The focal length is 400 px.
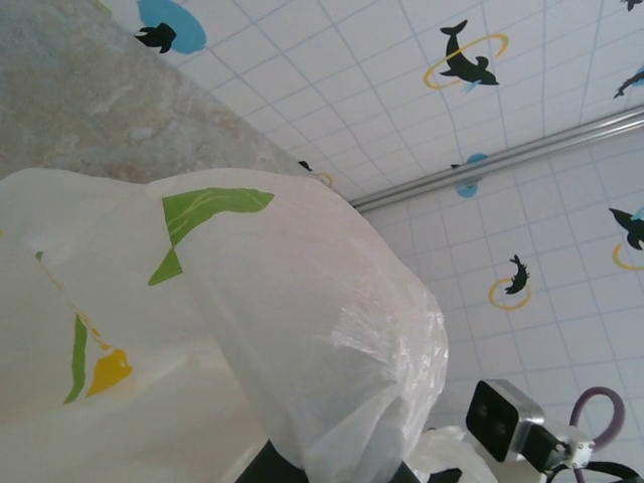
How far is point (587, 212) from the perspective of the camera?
794mm

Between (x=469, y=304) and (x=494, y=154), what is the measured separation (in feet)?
1.108

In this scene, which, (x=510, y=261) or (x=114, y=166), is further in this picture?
(x=510, y=261)

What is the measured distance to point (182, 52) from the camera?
0.514m

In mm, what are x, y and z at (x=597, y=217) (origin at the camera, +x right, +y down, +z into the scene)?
(555, -51, 784)

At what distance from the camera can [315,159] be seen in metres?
0.807

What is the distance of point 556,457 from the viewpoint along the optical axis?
0.797 feet

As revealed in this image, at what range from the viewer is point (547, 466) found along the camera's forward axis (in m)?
0.243

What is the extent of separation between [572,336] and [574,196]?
0.934ft

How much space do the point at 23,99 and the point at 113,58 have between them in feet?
0.412

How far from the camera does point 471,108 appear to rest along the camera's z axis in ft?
2.326

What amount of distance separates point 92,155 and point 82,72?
0.085 m

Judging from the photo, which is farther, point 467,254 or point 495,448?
point 467,254

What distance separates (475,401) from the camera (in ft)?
0.939

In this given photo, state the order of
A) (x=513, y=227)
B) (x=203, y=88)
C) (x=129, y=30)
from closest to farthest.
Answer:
(x=129, y=30)
(x=203, y=88)
(x=513, y=227)

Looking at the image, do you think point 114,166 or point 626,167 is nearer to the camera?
point 114,166

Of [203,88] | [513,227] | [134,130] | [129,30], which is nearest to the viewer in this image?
[134,130]

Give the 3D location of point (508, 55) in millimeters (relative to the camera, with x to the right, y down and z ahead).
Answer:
(287, -286, 596)

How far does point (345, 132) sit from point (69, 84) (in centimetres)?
46.5

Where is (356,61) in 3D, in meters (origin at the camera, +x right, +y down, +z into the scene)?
(0.052, -0.263, 0.569)

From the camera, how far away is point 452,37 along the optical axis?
0.550 metres

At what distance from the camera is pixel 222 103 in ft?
2.009

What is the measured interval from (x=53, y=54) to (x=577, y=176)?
0.904 meters
